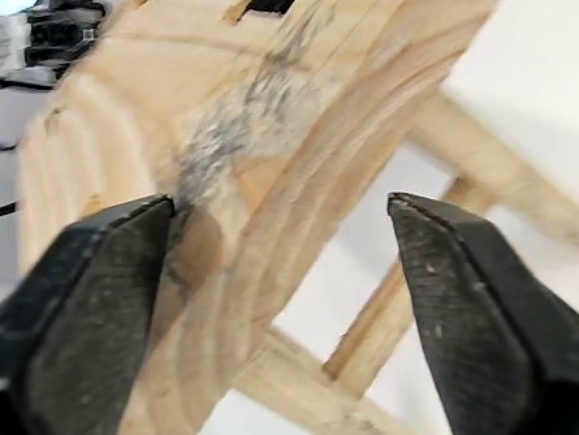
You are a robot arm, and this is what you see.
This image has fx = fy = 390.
Input: nearer the camera? point 230,326 or point 33,50
Answer in JSON.
Output: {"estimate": "point 230,326"}
Input: Please tell me the depth of point 189,211 as seen from the camera. (Unit: inches) Answer in JSON.
Output: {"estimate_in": 3.8}
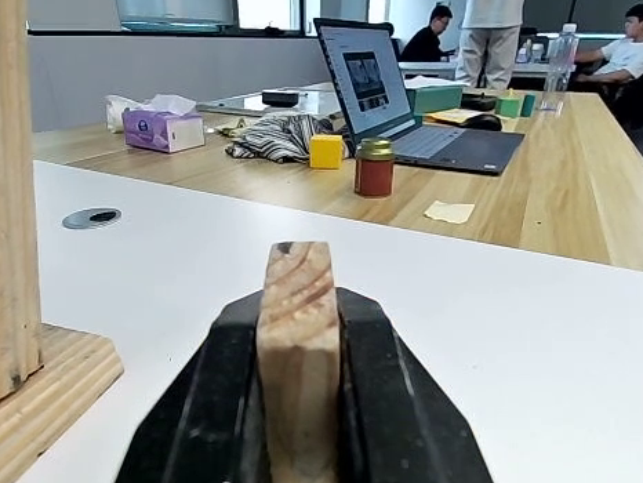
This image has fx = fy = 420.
Input: nearer the camera? point 113,400 or point 501,239
Answer in JSON.
Output: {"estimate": "point 113,400"}
Input: Please tell me the depth of point 475,239 as seen from the camera. (Unit: inches) Answer in JSON.
Output: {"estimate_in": 15.7}
